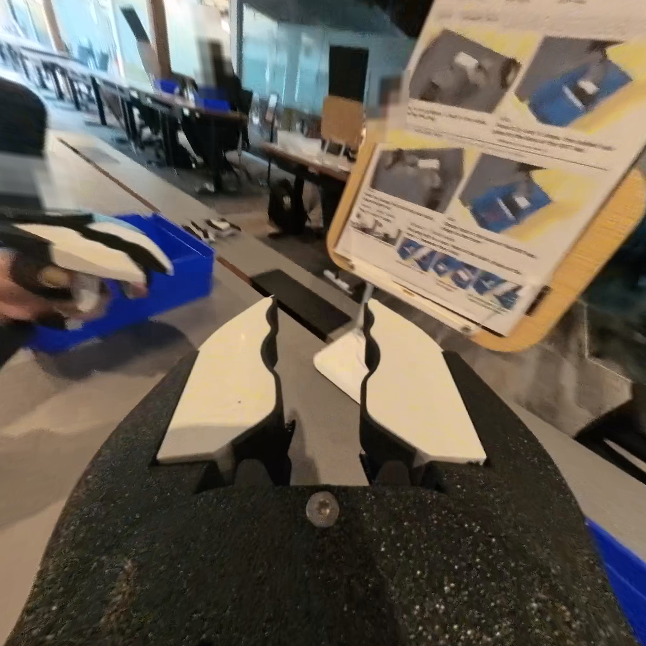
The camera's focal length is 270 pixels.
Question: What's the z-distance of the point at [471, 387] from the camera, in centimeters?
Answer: 7.8 cm.

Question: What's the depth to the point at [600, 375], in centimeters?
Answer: 192.6 cm.

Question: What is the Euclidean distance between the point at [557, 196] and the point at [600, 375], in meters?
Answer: 2.406 m.

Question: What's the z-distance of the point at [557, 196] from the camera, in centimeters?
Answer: 30.7 cm.

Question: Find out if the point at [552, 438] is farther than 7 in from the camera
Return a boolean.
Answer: True

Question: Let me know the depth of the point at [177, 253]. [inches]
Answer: 23.3 in.

